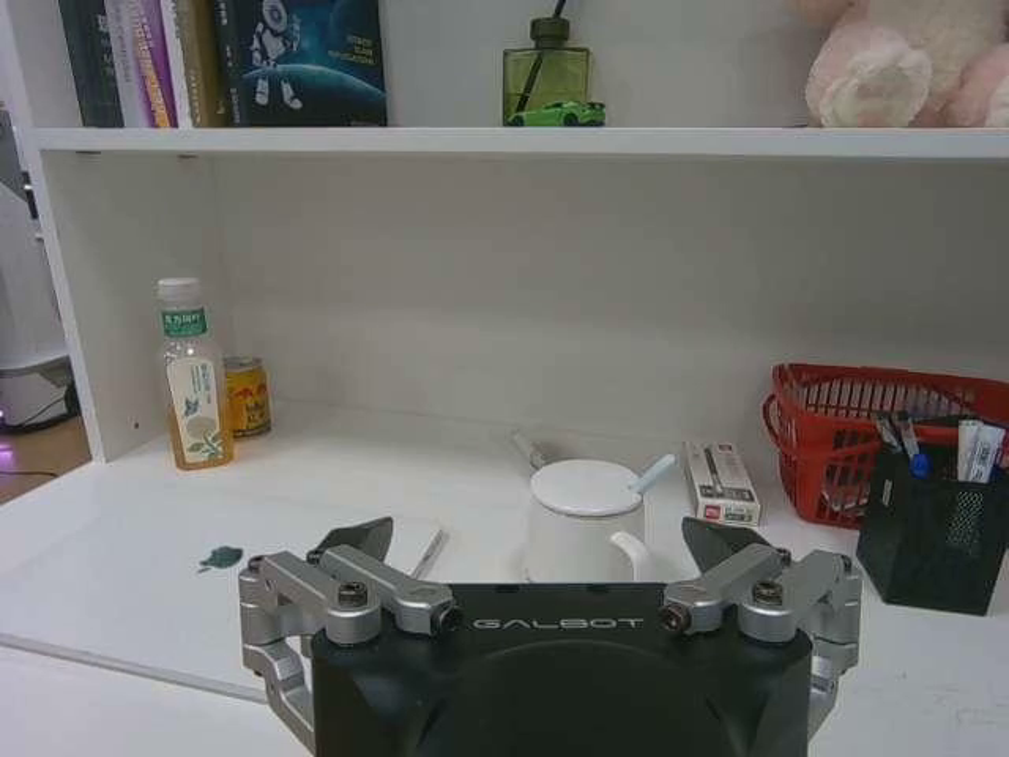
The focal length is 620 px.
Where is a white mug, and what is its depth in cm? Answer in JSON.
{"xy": [587, 516], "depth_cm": 41.9}
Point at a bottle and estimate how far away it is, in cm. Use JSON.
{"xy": [194, 366], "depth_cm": 63.5}
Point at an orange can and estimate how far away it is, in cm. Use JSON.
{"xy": [246, 377], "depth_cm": 72.2}
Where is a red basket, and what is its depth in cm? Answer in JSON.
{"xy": [836, 432], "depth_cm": 53.9}
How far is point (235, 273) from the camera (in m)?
0.84
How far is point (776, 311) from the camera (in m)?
0.69
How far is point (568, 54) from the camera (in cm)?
61.9
